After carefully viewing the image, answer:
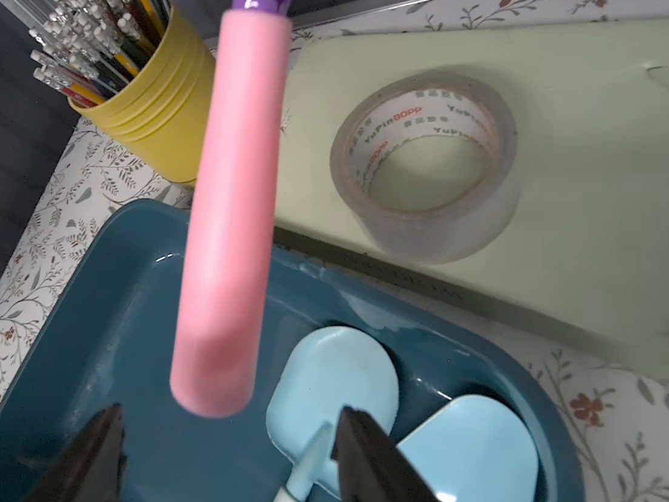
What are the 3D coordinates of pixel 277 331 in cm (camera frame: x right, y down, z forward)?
(-4.6, 5.6, 31.8)

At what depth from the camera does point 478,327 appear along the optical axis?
0.285 meters

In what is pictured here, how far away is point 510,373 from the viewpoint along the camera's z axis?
20.2 cm

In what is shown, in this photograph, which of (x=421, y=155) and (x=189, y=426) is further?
(x=189, y=426)

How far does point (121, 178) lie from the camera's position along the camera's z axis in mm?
469

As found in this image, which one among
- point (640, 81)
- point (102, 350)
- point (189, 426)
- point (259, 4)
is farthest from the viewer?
point (102, 350)

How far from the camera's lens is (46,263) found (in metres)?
0.459

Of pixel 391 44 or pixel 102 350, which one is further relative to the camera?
pixel 102 350

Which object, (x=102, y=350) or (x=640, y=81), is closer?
(x=640, y=81)

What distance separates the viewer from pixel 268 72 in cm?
9.1

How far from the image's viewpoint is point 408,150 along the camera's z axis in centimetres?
29.3

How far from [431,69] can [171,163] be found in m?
0.215

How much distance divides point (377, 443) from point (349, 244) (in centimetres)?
19.8

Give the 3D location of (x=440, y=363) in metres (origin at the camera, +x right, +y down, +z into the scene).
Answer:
(0.055, 0.057, 0.259)

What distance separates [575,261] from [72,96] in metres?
0.321

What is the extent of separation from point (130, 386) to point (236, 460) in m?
0.121

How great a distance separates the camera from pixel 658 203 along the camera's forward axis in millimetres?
239

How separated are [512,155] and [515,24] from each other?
188mm

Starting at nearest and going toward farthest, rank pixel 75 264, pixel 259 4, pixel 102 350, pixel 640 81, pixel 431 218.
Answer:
pixel 259 4 < pixel 431 218 < pixel 640 81 < pixel 102 350 < pixel 75 264

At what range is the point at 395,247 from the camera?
0.843 ft

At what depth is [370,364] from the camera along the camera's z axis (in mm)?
277

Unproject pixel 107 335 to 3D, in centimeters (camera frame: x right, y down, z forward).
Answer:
(-21.2, 7.6, 35.5)

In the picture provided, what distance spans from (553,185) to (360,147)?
0.345 feet
